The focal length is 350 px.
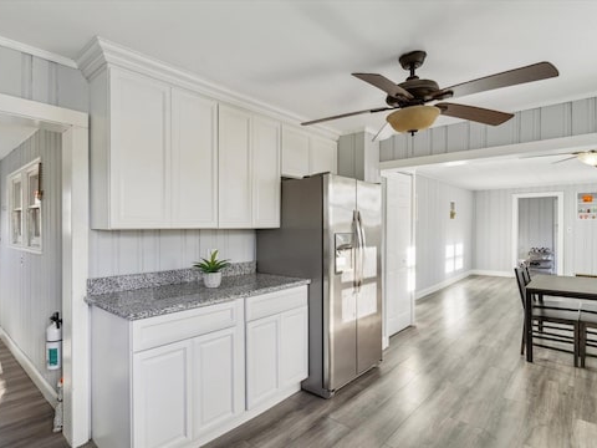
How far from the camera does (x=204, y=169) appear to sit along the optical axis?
8.55 ft

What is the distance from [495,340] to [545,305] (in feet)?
2.28

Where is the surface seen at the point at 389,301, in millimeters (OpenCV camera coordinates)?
(1162, 1015, 4708)

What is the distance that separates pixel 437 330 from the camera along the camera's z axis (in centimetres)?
498

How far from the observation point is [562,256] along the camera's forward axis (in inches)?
360

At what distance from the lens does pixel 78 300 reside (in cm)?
212

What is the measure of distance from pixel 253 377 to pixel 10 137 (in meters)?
3.39

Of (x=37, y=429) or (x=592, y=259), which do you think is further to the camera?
(x=592, y=259)

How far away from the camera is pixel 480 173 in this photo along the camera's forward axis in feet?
23.8

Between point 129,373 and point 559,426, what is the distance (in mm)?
2975

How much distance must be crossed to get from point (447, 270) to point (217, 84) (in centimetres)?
745

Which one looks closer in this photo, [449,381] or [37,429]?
[37,429]

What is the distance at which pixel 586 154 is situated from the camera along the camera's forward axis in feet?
15.6

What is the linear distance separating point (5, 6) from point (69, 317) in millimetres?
1783

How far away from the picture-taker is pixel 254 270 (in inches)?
135

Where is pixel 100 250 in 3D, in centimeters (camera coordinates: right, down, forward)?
(-138, 19, 227)

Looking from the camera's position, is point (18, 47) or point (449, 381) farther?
point (449, 381)

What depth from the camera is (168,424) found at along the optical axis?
6.47 ft

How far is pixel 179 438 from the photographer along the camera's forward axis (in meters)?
2.04

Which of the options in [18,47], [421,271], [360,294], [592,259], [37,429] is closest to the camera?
[18,47]

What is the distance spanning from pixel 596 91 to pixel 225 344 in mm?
3468

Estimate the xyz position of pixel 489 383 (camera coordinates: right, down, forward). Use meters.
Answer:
(1.70, 1.44, 3.36)

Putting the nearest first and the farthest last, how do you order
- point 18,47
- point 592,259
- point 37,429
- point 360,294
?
point 18,47 → point 37,429 → point 360,294 → point 592,259
